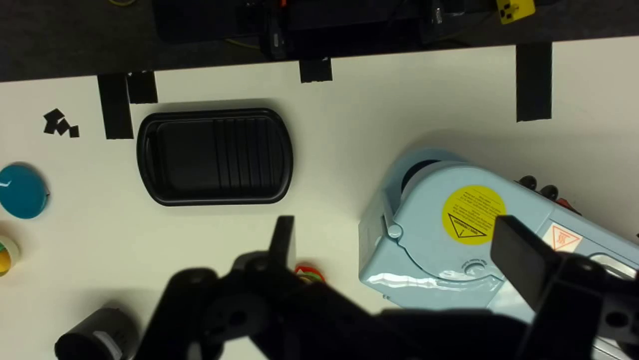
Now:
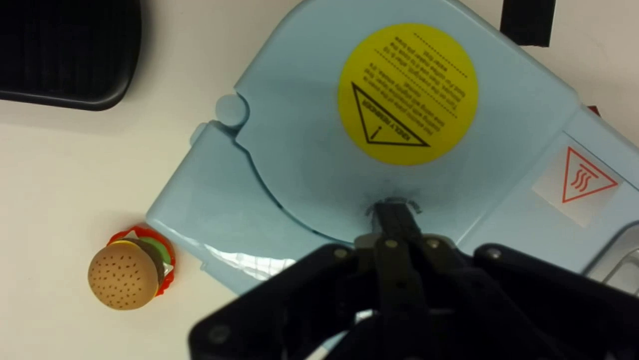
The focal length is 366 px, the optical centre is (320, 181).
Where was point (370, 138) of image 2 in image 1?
[459, 235]
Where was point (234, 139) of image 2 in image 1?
[398, 243]
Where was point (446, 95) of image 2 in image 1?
[491, 213]
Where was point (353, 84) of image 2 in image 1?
[448, 213]
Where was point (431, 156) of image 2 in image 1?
[488, 239]
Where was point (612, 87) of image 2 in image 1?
[600, 137]
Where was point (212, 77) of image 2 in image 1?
[335, 170]
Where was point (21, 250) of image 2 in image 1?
hidden
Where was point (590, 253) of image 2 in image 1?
hidden
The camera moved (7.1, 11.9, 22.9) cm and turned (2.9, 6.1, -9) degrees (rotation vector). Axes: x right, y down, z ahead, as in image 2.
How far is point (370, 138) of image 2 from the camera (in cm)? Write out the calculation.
Same point in image 1: (459, 235)
Lens distortion: small
Without the rotation = (459, 235) rotated by (-2.9, -6.1, 9) degrees = (406, 270)
Parallax in y = 270 - 138 = 132 px
Pixels from centre = 270 - 181 = 89 px
Depth = (focal length * move down - pixels from centre * move ahead) / parallax = (366 * 11.9 - 89 * 22.9) / 132 = (4355.4 - 2038.1) / 132 = 2317.3 / 132 = 17.6 cm
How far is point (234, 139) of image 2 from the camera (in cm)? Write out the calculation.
Same point in image 1: (398, 243)
Lens distortion: small
Without the rotation = (398, 243) rotated by (-2.9, -6.1, 9) degrees = (347, 269)
Parallax in y = 269 - 139 = 130 px
Pixels from centre = 269 - 181 = 88 px
Depth = (focal length * move down - pixels from centre * move ahead) / parallax = (366 * 11.9 - 88 * 22.9) / 130 = (4355.4 - 2015.2) / 130 = 2340.2 / 130 = 18.0 cm
